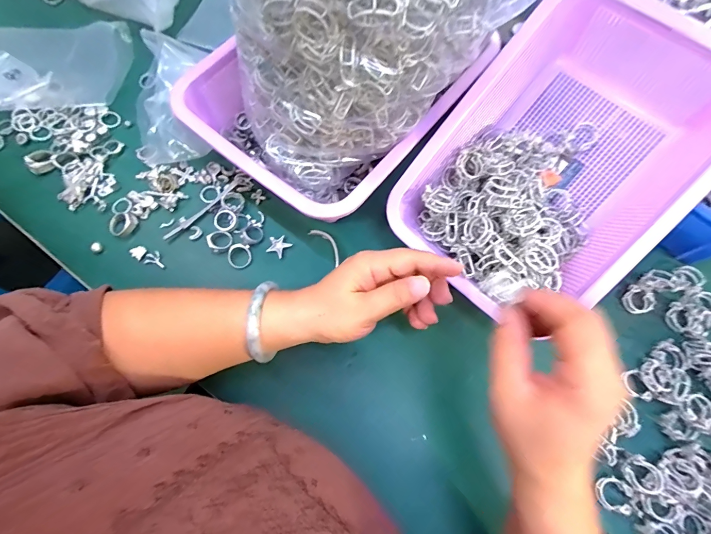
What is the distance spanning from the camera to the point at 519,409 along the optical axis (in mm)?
211

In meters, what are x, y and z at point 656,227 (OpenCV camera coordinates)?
(0.234, -0.031, 0.283)

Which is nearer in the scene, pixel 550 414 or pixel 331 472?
pixel 550 414

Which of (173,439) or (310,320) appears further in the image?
(310,320)

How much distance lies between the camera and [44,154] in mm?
404

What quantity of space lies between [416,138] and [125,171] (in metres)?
0.322

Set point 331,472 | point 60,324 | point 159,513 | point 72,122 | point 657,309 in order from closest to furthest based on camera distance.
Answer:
point 159,513 < point 60,324 < point 331,472 < point 657,309 < point 72,122

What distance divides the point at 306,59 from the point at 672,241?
1.325ft

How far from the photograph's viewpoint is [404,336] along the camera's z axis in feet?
1.155

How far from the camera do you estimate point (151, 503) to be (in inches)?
7.25

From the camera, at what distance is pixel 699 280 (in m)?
0.374

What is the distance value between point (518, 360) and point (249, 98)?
306mm

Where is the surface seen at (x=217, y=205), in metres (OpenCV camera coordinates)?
(-0.149, -0.066, 0.393)

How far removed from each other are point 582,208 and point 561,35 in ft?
0.529

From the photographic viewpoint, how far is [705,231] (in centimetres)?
35.4

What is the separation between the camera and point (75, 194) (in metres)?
0.385

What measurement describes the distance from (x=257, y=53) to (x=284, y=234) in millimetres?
168

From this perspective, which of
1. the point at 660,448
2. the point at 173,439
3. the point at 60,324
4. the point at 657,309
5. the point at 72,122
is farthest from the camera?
the point at 72,122

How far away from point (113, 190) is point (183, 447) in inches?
12.27

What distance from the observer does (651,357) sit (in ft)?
1.149

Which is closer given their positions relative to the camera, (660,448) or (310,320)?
(310,320)

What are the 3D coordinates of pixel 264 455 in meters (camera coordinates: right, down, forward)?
(-0.062, 0.128, 0.247)

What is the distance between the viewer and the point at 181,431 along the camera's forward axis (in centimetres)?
22.9
